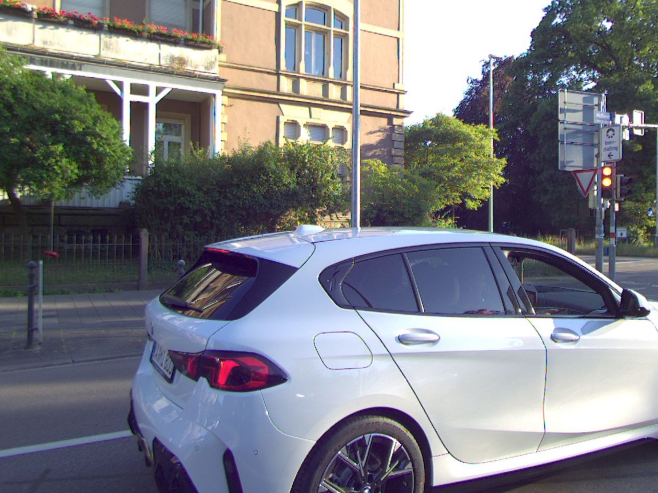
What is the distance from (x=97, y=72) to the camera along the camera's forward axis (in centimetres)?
1625

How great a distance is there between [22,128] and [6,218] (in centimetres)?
393

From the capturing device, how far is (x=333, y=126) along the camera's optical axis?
20505 mm

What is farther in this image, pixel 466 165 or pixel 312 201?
pixel 466 165

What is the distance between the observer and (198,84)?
57.3ft

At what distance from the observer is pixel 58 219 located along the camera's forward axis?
1580cm

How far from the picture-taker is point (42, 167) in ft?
38.5

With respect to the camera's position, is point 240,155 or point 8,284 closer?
point 8,284

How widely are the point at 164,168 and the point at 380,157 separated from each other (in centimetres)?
933

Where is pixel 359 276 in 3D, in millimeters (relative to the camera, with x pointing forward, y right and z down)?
(2725, 151, 138)

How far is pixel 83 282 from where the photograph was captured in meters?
12.5

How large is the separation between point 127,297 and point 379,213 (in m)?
6.98

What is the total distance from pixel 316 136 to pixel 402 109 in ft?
12.2

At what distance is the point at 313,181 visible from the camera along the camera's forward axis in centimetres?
1635

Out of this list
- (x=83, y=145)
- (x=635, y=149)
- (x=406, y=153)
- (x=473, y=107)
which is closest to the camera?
(x=83, y=145)

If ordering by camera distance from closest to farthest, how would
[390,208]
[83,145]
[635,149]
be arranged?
1. [83,145]
2. [390,208]
3. [635,149]

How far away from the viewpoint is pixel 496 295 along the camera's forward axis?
4.50 metres

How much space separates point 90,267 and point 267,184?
15.5ft

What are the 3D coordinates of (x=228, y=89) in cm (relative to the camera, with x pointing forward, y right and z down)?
(1842, -326, -491)

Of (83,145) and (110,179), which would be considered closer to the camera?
(83,145)

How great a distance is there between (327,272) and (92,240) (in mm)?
15218

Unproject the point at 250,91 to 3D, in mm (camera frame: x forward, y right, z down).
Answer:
(18751, -2600, -4948)

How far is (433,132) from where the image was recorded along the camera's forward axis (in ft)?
71.7
